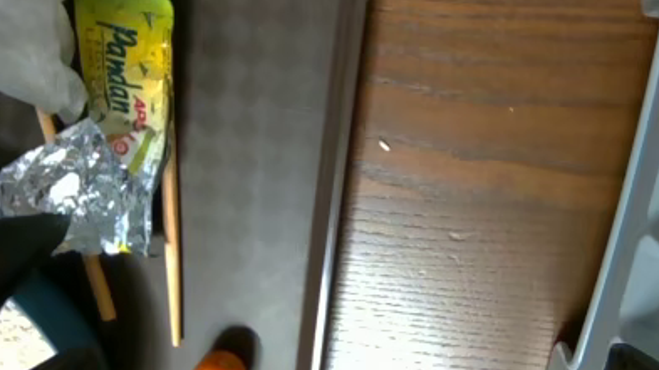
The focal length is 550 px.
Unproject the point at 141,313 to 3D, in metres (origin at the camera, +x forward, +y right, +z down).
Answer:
(0.304, -0.103, 0.071)

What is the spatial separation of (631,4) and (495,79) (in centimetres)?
6.1

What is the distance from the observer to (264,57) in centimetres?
25.5

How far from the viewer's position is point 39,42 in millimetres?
249

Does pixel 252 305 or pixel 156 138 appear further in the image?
pixel 252 305

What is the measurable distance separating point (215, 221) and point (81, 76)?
0.096m

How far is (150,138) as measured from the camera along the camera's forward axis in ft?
0.852

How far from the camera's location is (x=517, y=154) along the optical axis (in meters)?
0.242

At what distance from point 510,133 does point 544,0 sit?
0.188 ft

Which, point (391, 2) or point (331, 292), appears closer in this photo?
point (391, 2)

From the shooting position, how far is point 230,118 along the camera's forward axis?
0.266 meters

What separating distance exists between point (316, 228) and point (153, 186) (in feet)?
0.261

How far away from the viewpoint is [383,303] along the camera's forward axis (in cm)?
27.4

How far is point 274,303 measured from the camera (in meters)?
0.285

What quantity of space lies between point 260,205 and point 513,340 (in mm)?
142

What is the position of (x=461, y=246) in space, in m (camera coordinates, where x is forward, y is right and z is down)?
(0.258, 0.064, 0.030)

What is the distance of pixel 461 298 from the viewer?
264mm

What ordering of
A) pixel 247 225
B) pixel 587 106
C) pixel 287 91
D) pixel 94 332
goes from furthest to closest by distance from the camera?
1. pixel 94 332
2. pixel 247 225
3. pixel 287 91
4. pixel 587 106

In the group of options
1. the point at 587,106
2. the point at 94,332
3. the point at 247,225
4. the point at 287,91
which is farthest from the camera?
the point at 94,332

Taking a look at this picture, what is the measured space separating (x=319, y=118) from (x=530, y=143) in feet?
0.317

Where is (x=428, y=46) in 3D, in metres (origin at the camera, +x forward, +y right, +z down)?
(0.240, 0.044, -0.062)

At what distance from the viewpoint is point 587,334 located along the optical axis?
21.7 cm

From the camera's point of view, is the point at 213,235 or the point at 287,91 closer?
the point at 287,91
